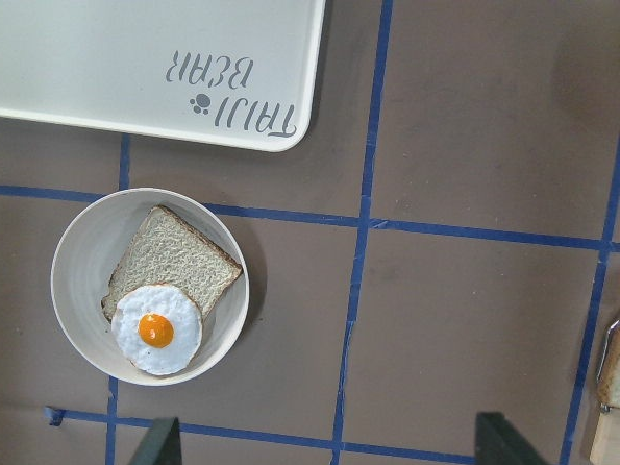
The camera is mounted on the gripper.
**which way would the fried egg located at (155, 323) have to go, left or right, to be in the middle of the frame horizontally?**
right

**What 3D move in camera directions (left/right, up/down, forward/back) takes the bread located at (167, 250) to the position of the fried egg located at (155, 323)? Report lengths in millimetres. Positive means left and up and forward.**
+11, -72, -3

